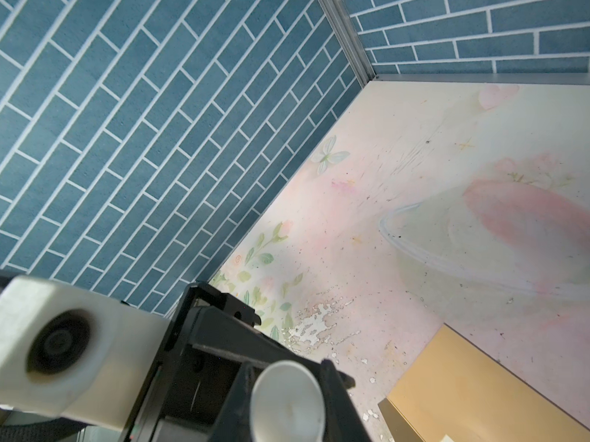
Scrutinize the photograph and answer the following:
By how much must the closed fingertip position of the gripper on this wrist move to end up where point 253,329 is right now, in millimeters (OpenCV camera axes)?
(-17, -1, 36)

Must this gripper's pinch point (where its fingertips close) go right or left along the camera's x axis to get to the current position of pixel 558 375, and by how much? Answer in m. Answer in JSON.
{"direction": "right", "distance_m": 0.253}

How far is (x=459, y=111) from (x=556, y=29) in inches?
5.18

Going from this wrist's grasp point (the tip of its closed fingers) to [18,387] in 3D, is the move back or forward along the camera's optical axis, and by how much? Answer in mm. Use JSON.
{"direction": "back", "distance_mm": 22}

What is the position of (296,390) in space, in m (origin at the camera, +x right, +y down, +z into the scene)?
(0.000, 0.049, 0.075)

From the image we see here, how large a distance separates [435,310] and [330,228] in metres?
0.228

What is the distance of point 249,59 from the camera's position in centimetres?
57.3

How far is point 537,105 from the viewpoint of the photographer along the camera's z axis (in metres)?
0.381

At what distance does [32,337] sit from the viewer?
0.242ft

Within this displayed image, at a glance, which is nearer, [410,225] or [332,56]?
[410,225]

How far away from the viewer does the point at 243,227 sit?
73.1cm

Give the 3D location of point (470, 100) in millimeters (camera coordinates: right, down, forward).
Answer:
(302, -194, 453)

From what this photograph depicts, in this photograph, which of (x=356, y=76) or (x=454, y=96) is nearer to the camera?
(x=454, y=96)

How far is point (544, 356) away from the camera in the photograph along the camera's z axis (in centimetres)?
25.0

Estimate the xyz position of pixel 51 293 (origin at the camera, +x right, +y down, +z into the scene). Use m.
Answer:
(-0.082, 0.023, 0.079)

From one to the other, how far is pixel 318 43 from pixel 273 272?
0.533m

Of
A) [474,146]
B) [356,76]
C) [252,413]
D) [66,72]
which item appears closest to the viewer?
[252,413]

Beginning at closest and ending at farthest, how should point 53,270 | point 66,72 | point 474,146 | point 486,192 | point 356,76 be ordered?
point 486,192
point 474,146
point 66,72
point 53,270
point 356,76

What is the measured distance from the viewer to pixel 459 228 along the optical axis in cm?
35.8

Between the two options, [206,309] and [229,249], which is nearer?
[206,309]

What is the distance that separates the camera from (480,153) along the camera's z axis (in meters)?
0.395

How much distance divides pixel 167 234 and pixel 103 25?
404 millimetres

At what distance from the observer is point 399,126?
52.5 cm

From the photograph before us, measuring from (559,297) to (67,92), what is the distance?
2.529 ft

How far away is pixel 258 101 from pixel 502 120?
0.475 m

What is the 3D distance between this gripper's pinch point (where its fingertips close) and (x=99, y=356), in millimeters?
73

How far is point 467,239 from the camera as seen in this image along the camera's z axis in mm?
344
